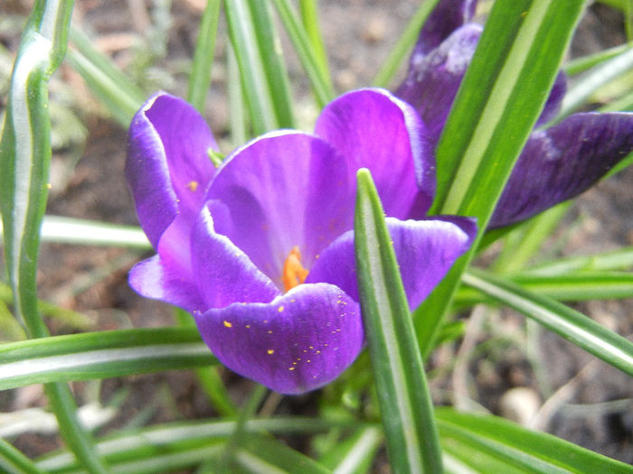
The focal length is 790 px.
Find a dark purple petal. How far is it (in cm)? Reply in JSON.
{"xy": [287, 338], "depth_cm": 10.1}
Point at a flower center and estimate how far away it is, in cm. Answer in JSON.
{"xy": [293, 270], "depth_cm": 13.0}
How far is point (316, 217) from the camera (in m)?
0.13
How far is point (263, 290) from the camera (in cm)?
10.8
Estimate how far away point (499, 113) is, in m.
0.11
